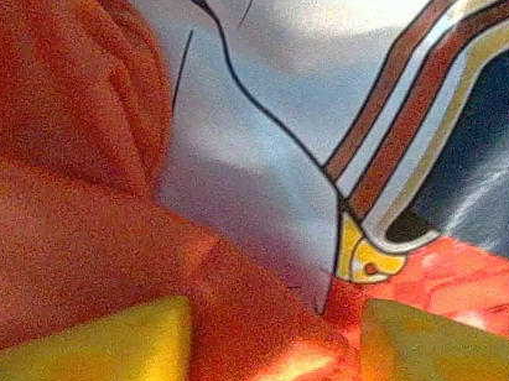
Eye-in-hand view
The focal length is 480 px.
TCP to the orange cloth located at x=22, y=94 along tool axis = 0.012 meters
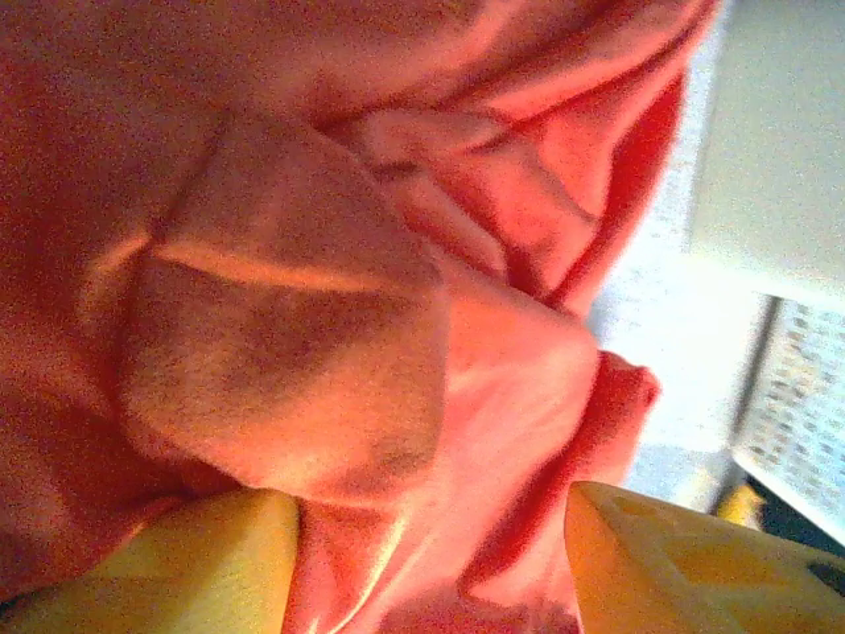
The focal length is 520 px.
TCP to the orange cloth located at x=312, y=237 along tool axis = 0.007 meters
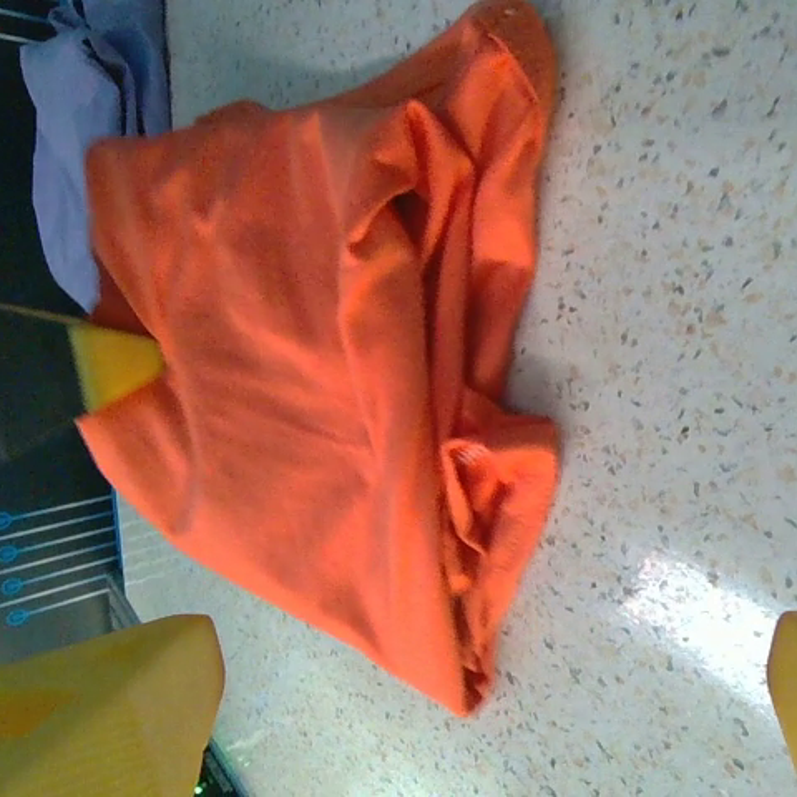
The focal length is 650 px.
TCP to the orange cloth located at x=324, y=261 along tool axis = 0.155 meters
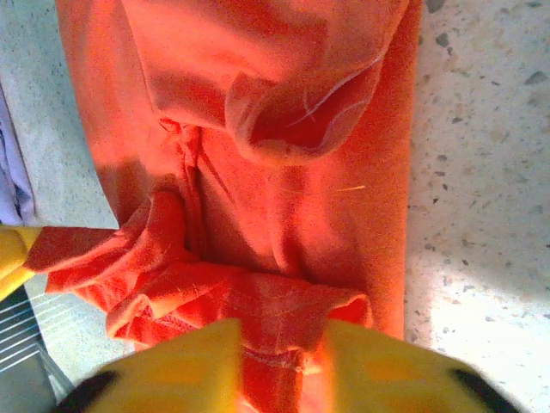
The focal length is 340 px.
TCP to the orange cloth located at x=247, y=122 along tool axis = 0.033 meters
